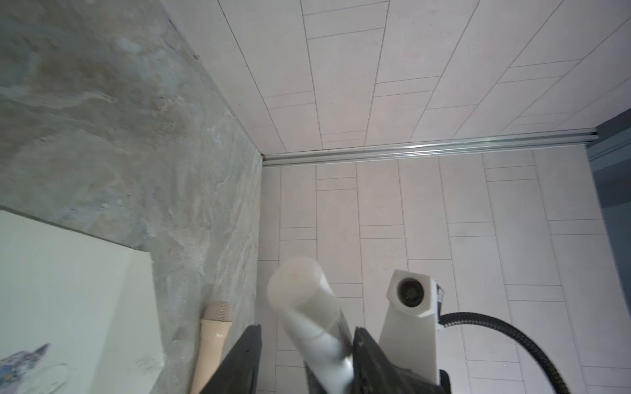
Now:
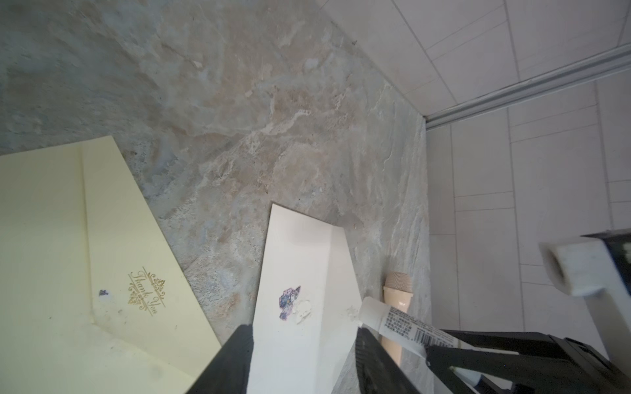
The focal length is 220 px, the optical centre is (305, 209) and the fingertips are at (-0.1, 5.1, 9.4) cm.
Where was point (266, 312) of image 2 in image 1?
out of view
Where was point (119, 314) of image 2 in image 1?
out of view
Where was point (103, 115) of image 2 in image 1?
out of view
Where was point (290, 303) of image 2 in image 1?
[14, 378]
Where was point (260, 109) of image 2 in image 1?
[5, 57]
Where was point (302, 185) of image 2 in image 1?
[83, 191]
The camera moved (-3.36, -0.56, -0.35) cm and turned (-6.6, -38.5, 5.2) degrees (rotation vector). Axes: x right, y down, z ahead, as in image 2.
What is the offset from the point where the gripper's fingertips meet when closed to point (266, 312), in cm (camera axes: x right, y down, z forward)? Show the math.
In image 1: out of view, so can't triangulate
Depth by eye ≈ 24.4 cm
Right of the camera ≈ -4.2 cm
Down from the camera ≈ 10.6 cm
Offset = (right, down, depth) - fingertips = (-4.2, 10.6, 24.4) - (-0.1, 5.1, 9.4) = (-4.1, 5.5, 15.0) cm
Would the fingertips close on that exact spot? no
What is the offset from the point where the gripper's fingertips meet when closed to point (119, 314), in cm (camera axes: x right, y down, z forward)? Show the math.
In image 1: out of view, so can't triangulate
Depth by eye ≈ 15.9 cm
Right of the camera ≈ -13.4 cm
Down from the camera ≈ 7.0 cm
Offset = (right, down, depth) - fingertips = (-13.4, 7.0, 15.9) - (-0.1, 5.1, 9.4) = (-13.3, 1.9, 6.5) cm
Would the fingertips close on that exact spot? no
